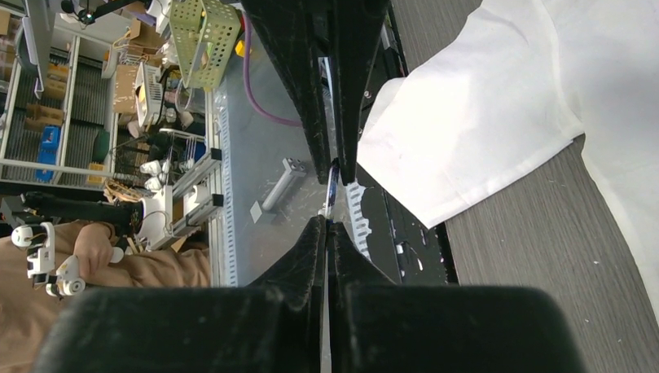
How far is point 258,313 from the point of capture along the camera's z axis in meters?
0.033

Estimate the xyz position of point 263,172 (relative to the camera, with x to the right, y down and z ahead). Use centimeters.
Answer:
(-12.9, -2.8, 69.3)

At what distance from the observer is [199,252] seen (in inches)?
40.17

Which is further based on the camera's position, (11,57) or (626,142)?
(11,57)

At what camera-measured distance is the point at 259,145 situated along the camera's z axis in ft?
2.353

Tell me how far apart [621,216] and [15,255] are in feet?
3.647

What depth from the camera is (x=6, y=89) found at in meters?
2.985

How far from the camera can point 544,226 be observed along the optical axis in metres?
0.323

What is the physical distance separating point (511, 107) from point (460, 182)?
92 millimetres

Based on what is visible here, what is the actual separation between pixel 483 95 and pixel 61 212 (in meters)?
0.963

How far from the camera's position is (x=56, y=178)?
3.036m

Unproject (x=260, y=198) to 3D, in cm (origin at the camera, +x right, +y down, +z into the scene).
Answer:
(-13.4, 2.3, 68.7)

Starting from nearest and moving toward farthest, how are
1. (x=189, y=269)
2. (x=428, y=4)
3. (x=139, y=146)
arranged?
1. (x=428, y=4)
2. (x=189, y=269)
3. (x=139, y=146)

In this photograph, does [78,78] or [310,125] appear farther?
[78,78]

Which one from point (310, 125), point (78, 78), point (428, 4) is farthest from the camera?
point (78, 78)

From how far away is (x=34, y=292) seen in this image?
0.809 metres

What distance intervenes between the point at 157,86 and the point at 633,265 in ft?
9.515

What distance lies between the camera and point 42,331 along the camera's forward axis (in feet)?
2.609

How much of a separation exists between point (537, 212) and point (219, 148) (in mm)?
713

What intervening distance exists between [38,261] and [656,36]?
100.7 centimetres

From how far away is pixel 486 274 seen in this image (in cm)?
35.8

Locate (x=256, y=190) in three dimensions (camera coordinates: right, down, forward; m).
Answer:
(-0.146, 0.009, 0.705)

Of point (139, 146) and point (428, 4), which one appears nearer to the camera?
point (428, 4)
